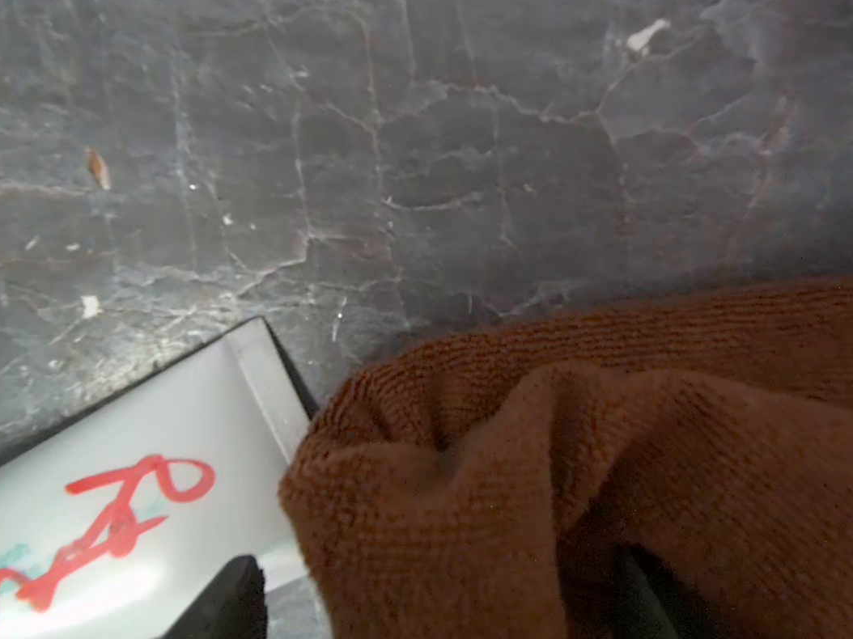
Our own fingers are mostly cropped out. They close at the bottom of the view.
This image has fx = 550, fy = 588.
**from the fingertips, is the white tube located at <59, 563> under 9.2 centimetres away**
yes

